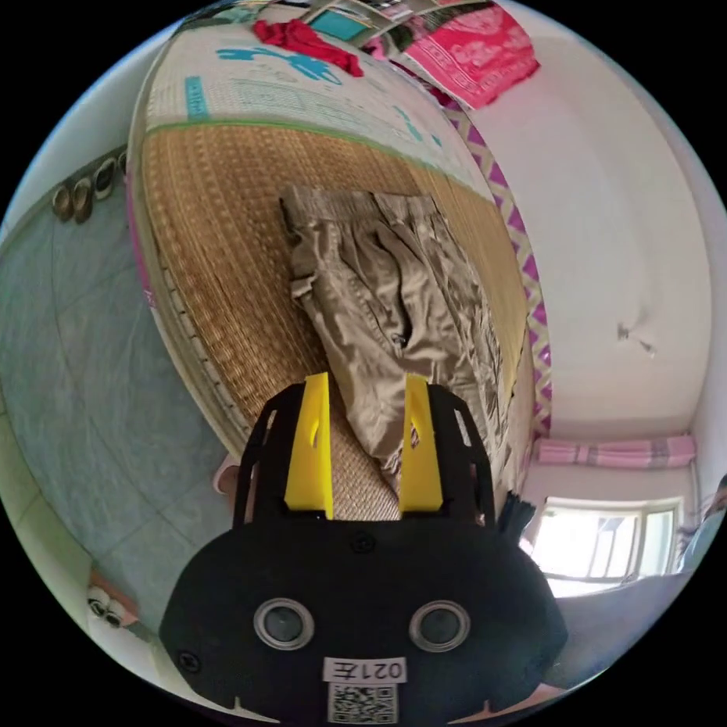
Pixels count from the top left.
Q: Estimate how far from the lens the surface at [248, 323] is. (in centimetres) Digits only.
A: 18.4
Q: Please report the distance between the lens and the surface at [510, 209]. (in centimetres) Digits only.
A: 126.6
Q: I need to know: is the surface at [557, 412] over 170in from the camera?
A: No.
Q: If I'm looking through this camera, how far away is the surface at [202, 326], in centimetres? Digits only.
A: 15.6
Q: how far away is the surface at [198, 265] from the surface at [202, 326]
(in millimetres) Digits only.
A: 58
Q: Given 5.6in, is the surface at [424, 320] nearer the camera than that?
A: No.
